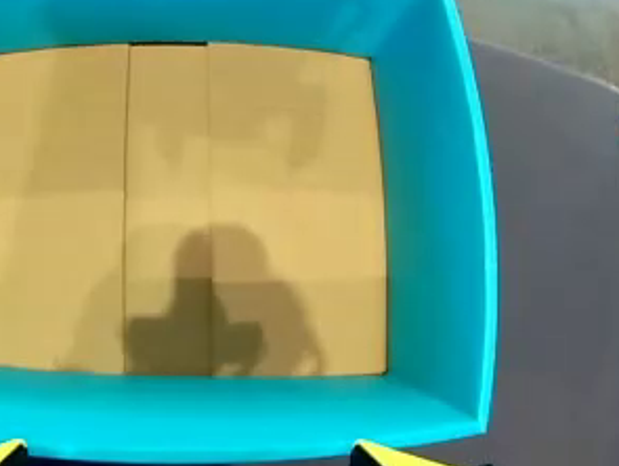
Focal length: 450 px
Tell me how far into the scene point (458, 118) sits, measured from the camera. I need it in mm.
It's 263 millimeters away.
Which is closer to the camera if you compare point (208, 126) and point (223, 437)?
Pretty sure it's point (223, 437).
Which has the larger depth value, point (355, 309) or point (208, 431)?
That would be point (355, 309).
how far away is point (108, 240) from the camera in this shot
I need it in mm.
The depth is 311 millimeters.
depth from camera for point (416, 259)
I need it in mm.
322 millimeters.
Find the real distance, not the image one, between point (208, 126) and point (108, 240). I need it in mm.
Somewhere around 120 millimeters.
